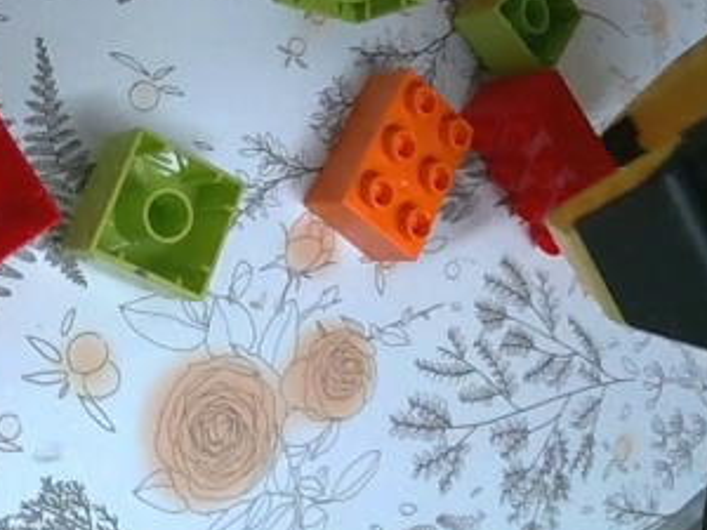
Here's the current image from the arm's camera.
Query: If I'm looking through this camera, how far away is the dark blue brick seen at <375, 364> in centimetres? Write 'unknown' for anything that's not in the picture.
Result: unknown
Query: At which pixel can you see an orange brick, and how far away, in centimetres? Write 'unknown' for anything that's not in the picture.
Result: <394, 161>, 26.1 centimeters
